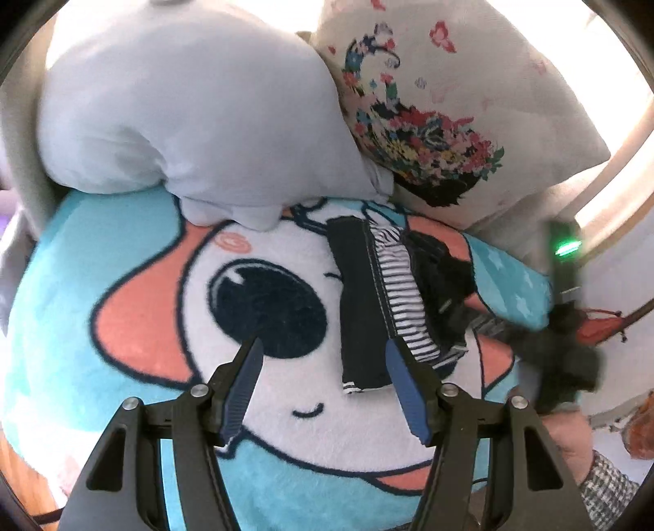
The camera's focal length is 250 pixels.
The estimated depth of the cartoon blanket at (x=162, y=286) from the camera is 184 millimeters.
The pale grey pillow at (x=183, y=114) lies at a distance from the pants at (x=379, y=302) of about 219 millimeters.
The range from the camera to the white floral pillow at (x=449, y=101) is 157 millimeters.
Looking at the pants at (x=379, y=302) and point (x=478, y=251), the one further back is point (x=478, y=251).
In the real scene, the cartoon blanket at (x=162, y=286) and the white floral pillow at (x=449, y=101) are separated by 293 millimeters, point to point.
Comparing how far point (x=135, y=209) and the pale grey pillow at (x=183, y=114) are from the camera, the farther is point (x=135, y=209).
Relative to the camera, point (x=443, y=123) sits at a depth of 179 millimeters.
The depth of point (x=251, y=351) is 101 millimeters.
